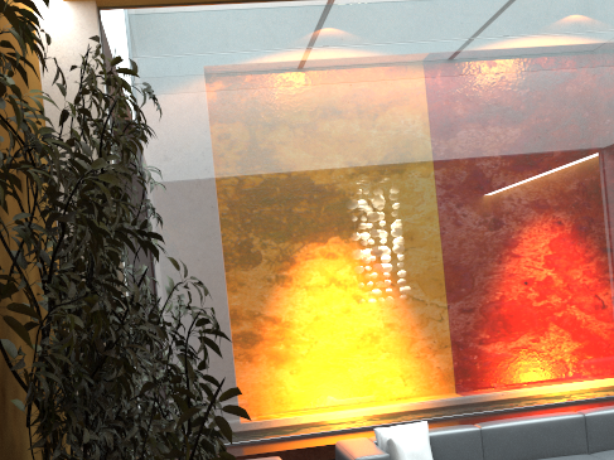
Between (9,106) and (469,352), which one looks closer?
(9,106)

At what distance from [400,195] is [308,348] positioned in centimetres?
138

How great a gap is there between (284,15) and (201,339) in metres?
6.20

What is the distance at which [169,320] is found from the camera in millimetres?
8443

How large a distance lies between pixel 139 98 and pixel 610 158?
3703 mm

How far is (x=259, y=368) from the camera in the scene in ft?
27.8

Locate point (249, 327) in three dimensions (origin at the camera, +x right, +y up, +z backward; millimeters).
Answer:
(-434, -735, -8496)

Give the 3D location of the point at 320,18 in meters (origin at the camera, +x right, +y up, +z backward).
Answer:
(0.12, 1.61, -8.70)

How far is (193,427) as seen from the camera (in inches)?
124

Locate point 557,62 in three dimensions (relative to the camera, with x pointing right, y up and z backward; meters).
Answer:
(2.00, 1.34, -8.88)

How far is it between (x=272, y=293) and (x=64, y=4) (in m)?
4.01

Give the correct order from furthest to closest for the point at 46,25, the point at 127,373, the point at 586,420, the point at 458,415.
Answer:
1. the point at 458,415
2. the point at 586,420
3. the point at 46,25
4. the point at 127,373

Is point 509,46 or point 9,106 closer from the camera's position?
point 9,106

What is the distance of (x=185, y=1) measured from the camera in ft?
16.4

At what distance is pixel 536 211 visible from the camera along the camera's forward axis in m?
8.78

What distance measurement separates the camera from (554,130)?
8.84 m

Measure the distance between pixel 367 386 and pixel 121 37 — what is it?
3.13 meters

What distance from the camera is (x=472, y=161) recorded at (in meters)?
8.76

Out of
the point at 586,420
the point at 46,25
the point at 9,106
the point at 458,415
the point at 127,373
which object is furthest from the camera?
the point at 458,415

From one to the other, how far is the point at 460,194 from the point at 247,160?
167 cm

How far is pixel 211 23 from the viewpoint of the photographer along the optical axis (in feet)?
28.3

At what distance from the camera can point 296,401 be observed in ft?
27.9

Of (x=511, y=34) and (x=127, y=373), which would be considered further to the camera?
(x=511, y=34)
